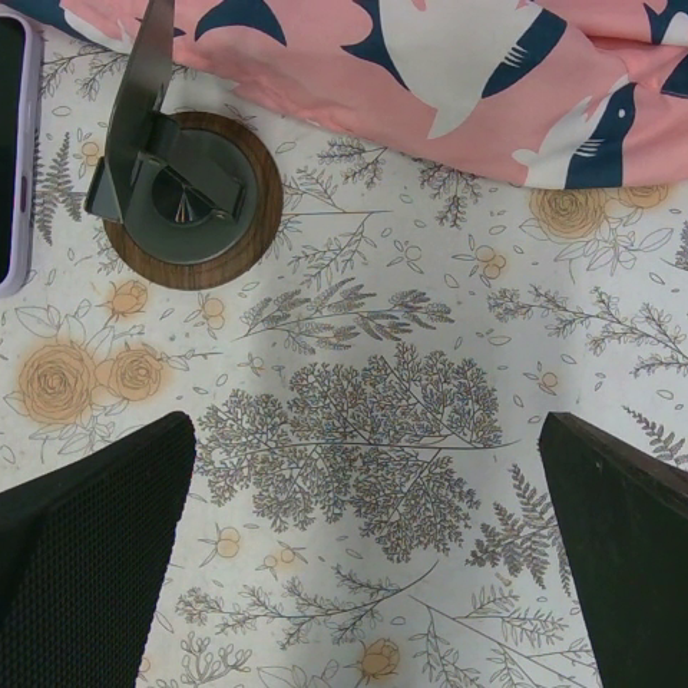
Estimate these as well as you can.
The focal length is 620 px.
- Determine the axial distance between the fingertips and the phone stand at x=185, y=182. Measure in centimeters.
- Estimated 14.7 centimeters.
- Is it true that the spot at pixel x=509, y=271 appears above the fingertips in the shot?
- Yes.
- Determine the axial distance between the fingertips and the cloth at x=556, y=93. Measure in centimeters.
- Estimated 18.3 centimeters.
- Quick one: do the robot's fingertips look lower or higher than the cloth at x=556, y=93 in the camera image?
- In the camera image, the robot's fingertips appear lower than the cloth at x=556, y=93.
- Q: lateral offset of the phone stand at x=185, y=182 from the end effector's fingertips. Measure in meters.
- Around 0.080 meters left.
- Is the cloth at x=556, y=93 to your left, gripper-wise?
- no
